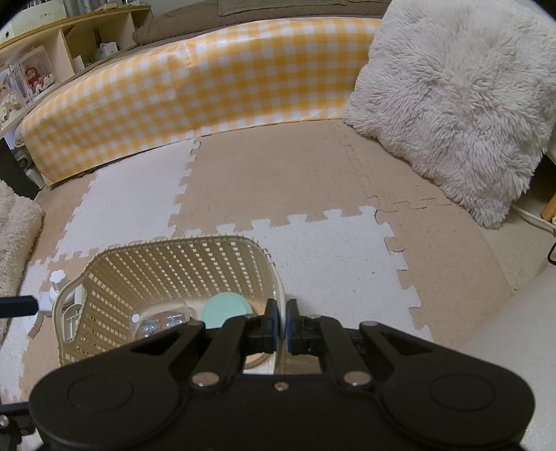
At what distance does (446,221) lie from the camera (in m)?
0.301

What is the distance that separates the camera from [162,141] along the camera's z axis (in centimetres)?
51.0

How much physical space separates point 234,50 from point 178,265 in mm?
384

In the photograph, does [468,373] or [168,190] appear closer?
[468,373]

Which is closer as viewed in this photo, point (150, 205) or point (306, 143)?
point (150, 205)

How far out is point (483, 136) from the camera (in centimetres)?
23.5

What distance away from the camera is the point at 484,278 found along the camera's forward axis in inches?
9.54

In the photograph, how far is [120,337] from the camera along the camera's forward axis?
0.736 ft

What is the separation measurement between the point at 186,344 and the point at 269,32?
1.594ft

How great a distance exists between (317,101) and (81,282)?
51.3 centimetres

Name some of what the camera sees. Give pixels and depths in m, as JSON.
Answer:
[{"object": "shaggy white cushion", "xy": [462, 94], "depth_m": 0.229}, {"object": "yellow checked bumper", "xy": [195, 80], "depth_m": 0.395}]

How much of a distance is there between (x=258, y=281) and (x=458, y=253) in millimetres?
246

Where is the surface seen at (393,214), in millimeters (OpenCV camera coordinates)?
(146, -35, 320)

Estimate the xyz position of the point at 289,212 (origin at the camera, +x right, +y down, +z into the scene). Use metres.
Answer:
(0.007, -0.038, 0.340)

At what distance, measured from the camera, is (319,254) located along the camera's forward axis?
29.5cm

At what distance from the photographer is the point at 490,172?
24.5 cm

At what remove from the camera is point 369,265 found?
0.908 feet

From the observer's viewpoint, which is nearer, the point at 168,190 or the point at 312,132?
the point at 168,190
